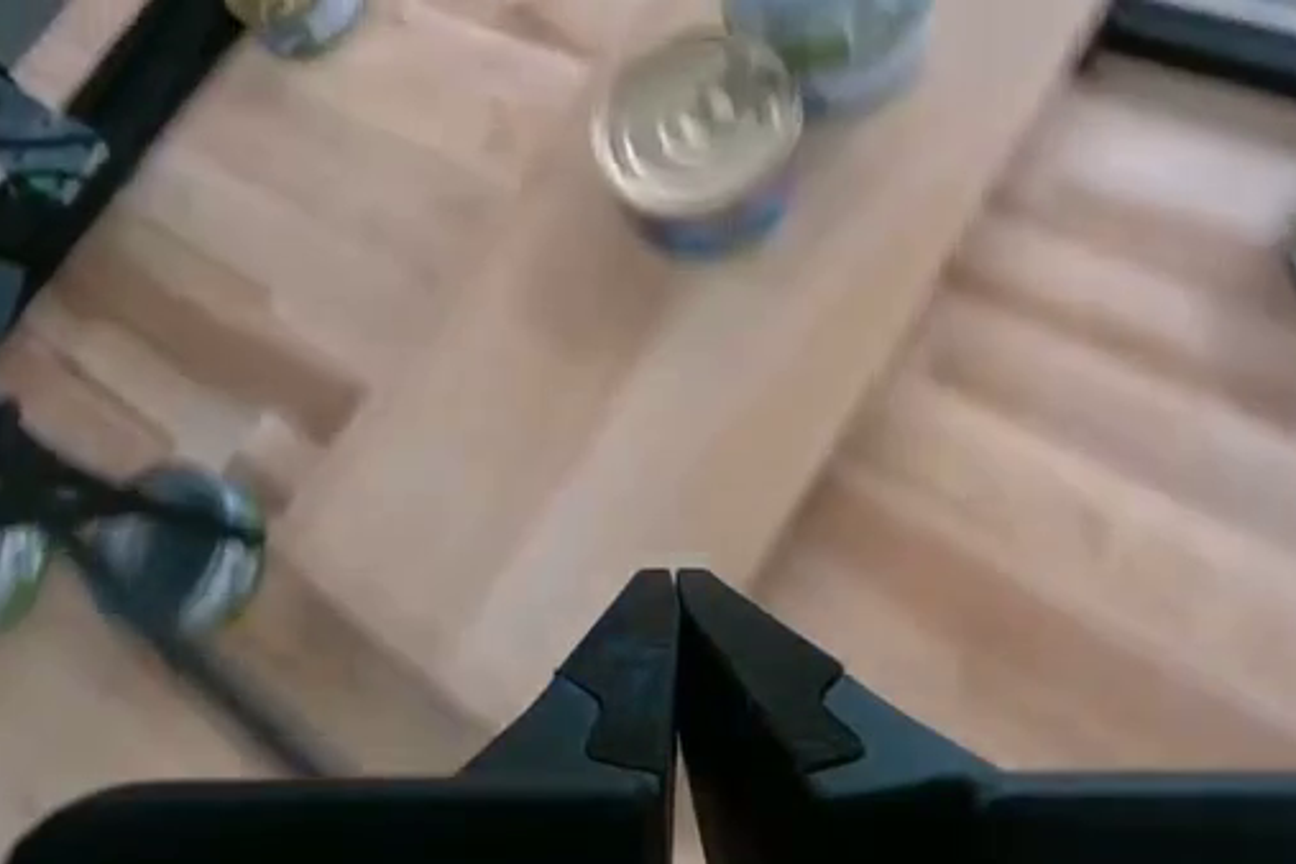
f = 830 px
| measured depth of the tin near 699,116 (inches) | 13.2 |
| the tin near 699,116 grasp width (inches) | 3.1 |
